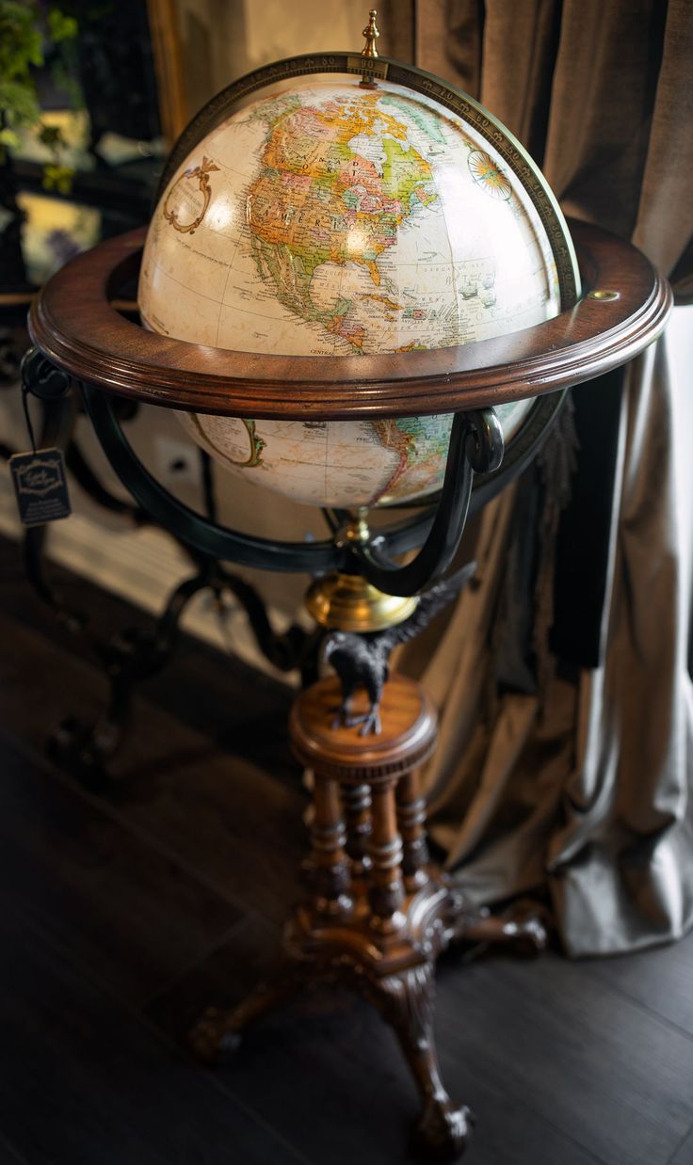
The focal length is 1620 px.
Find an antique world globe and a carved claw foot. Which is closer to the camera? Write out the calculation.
Antique world globe: at (352, 263), depth ≈ 144.6 cm
Carved claw foot: at (240, 1017), depth ≈ 194.6 cm
Compare the depths: 144.6 < 194.6
Answer: antique world globe
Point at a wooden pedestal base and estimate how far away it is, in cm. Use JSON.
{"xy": [373, 894], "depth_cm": 187.8}
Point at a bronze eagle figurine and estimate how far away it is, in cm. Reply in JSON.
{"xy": [378, 650], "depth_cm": 175.4}
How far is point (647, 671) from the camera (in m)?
2.012
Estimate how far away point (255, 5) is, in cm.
211.0
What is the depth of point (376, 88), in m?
1.518
